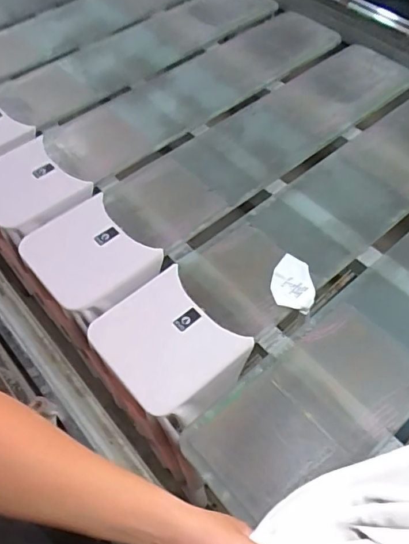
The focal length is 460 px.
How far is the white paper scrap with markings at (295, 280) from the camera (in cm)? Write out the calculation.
Edges: (289, 253), (289, 308)
True size ~ 8.8 cm
Size in the image = 308 - 253 = 55 px
Depth = focal length * true size / size in the image = 460 * 8.8 / 55 = 73.6 cm
